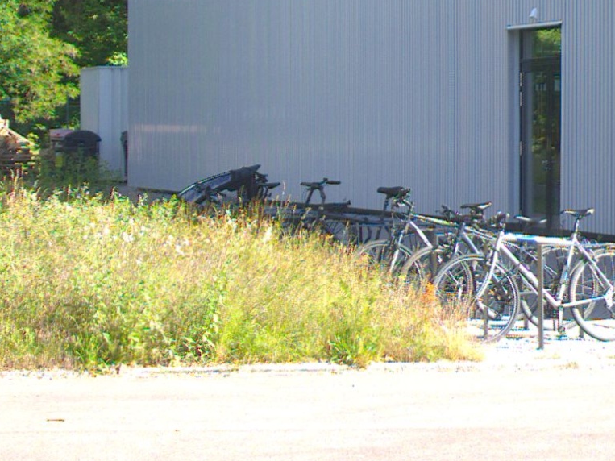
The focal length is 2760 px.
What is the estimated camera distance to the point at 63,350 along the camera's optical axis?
57.9ft

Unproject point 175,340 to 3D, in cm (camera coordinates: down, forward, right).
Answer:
(71, 1798, -86)

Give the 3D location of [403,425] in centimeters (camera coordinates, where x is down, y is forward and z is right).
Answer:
(95, 1355, 47)

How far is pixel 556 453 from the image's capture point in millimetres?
12442

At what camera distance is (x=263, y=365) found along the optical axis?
17787 millimetres

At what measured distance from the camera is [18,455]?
1234 centimetres

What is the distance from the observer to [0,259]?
1888 cm

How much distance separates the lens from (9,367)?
1728 centimetres

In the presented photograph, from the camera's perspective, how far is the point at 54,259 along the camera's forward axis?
18.8 m

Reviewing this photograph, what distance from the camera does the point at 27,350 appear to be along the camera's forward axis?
17600mm

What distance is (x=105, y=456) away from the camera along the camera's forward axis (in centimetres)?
1229
